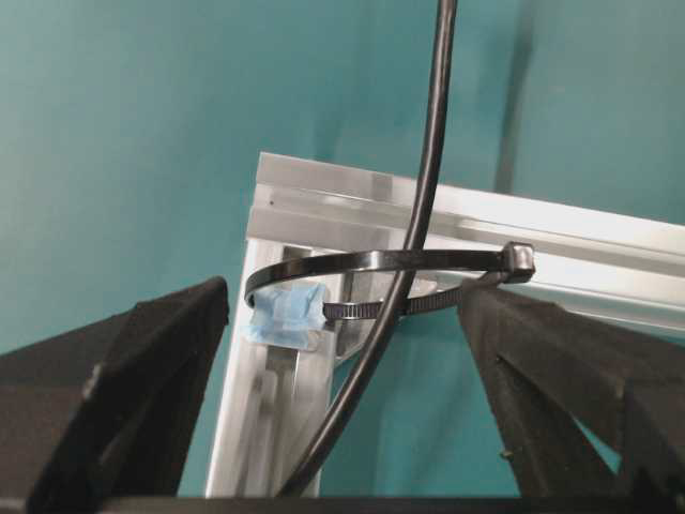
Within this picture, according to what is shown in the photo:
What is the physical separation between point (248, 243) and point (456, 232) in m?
0.061

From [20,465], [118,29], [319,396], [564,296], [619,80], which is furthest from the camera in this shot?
[619,80]

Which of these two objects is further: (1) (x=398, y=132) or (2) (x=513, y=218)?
(1) (x=398, y=132)

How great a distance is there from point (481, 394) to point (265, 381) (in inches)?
2.92

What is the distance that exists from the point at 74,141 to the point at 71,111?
0.037ft

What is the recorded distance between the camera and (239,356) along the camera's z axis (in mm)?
187

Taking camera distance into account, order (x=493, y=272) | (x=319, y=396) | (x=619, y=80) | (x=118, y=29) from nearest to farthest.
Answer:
(x=493, y=272) → (x=319, y=396) → (x=118, y=29) → (x=619, y=80)

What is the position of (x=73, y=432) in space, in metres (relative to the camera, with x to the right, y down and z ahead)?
(-0.030, 0.019, 0.080)

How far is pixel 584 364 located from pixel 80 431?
0.066 m

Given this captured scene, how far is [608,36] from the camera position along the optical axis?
27.6cm

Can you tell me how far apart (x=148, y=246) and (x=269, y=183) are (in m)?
0.048

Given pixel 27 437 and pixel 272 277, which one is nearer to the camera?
pixel 27 437

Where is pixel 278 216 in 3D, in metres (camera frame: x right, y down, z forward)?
(-0.017, -0.014, 0.200)

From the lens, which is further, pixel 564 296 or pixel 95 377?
pixel 564 296

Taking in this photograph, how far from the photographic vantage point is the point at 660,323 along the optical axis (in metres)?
0.218

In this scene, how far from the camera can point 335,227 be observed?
201 mm

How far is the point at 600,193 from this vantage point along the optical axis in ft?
0.828

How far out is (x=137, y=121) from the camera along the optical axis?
23.5cm

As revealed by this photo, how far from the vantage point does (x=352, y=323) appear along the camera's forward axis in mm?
198

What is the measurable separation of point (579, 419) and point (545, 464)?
0.074ft

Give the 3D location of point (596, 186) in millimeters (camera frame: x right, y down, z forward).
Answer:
(94, -29, 253)

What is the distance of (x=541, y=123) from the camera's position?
0.258 m

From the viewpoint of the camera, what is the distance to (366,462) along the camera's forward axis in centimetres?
21.0
